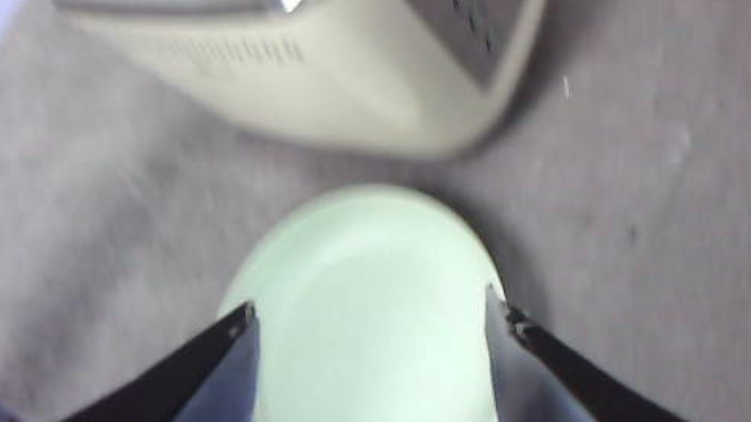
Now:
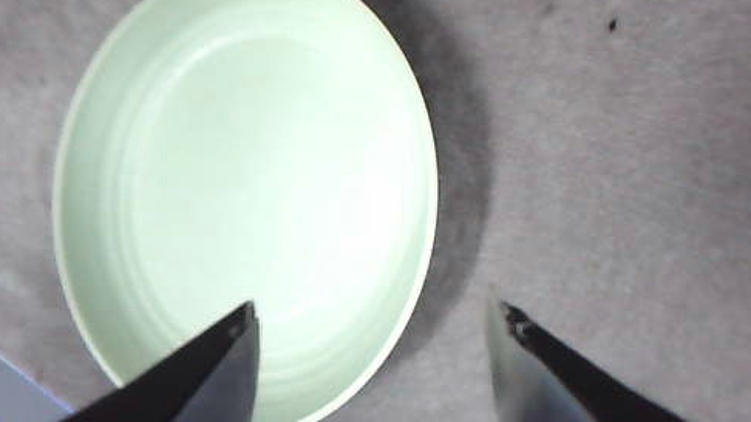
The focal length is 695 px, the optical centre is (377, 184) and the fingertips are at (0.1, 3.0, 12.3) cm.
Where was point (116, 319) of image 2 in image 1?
out of view
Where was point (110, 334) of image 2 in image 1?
out of view
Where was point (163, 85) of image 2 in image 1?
[297, 283]
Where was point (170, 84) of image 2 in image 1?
[304, 281]
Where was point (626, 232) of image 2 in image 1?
[655, 377]
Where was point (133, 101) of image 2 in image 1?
[273, 294]
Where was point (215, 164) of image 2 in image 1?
[335, 341]
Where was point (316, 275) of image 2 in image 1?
out of view
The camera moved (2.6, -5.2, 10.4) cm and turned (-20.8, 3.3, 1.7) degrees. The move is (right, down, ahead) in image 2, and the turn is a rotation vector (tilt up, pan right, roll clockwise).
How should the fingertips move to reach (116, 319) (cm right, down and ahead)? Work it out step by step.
In image 1: out of view, so can't triangulate
Depth by eye ≈ 32.5 cm
Right of the camera = (x - centre x) * depth / focal length = (116 - 377) * 32.5 / 695 = -12.2 cm
Down from the camera = (y - centre y) * depth / focal length = (319 - 184) * 32.5 / 695 = 6.3 cm
Offset = (right, down, depth) - fingertips = (-12.2, 6.3, 32.5) - (0.1, 3.0, 12.3) = (-12.3, 3.3, 20.2) cm
Would closing now pinch that exact spot? no
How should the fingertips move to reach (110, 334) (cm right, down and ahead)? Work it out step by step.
In image 1: out of view, so can't triangulate
Depth by eye ≈ 32.0 cm
Right of the camera = (x - centre x) * depth / focal length = (110 - 377) * 32.0 / 695 = -12.3 cm
Down from the camera = (y - centre y) * depth / focal length = (334 - 184) * 32.0 / 695 = 6.9 cm
Offset = (right, down, depth) - fingertips = (-12.3, 6.9, 32.0) - (0.1, 3.0, 12.3) = (-12.4, 3.9, 19.7) cm
Would closing now pinch that exact spot? no
